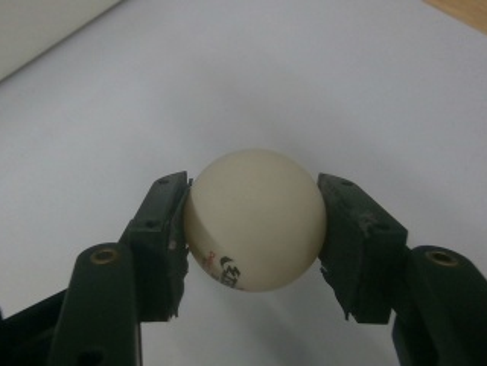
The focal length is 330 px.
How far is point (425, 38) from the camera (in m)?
0.212
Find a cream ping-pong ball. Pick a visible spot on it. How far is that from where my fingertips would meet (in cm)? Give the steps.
Where the fingertips would meet: at (244, 202), depth ≈ 11.2 cm
Cream ping-pong ball: at (271, 256), depth ≈ 8.2 cm
Forward = object depth - fingertip depth = 8.2 - 11.2 = -3.0 cm
Right of the fingertips ≈ 0.4 cm
Down from the fingertips ≈ 1.2 cm
Straight-line distance = √(forward² + right² + down²) = √((-3.0)² + 0.4² + 1.2²) = 3.3 cm
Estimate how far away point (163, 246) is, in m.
0.073
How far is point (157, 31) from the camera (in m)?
0.226
